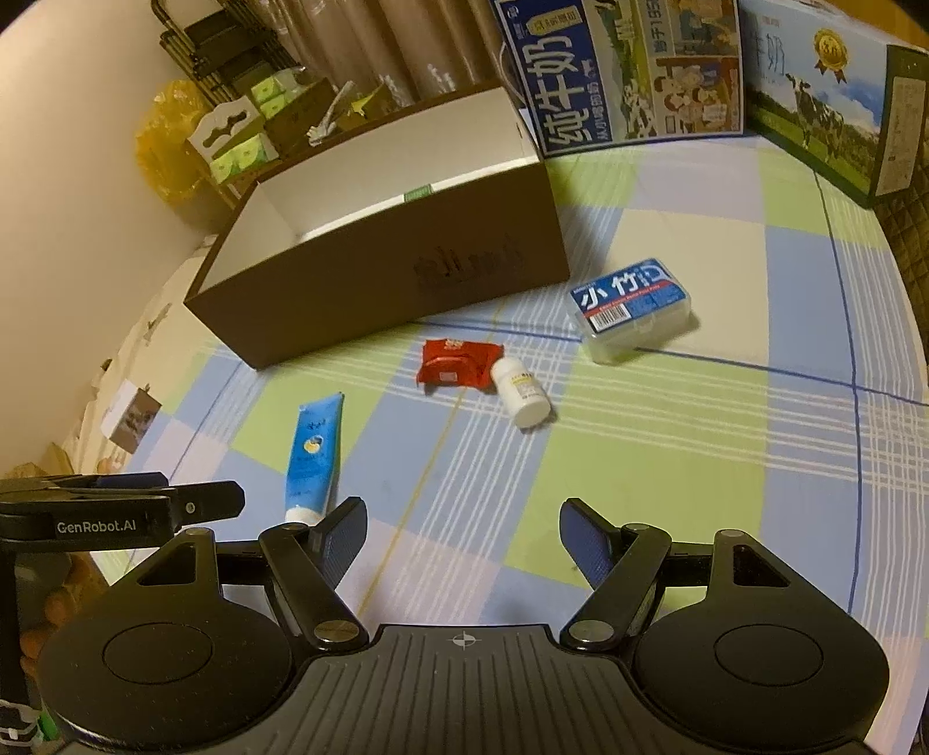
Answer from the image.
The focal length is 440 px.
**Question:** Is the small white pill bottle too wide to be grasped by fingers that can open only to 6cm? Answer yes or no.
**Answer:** No

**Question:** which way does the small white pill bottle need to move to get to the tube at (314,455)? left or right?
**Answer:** left

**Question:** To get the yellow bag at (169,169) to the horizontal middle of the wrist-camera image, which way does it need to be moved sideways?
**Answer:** right

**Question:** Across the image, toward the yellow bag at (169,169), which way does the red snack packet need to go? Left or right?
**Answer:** left

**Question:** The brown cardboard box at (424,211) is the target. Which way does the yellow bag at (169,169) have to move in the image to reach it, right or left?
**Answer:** right

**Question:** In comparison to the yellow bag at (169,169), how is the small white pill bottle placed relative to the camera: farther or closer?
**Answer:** closer

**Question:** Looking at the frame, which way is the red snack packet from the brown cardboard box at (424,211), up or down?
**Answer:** down

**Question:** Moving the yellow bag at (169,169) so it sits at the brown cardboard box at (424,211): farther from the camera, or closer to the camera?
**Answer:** closer

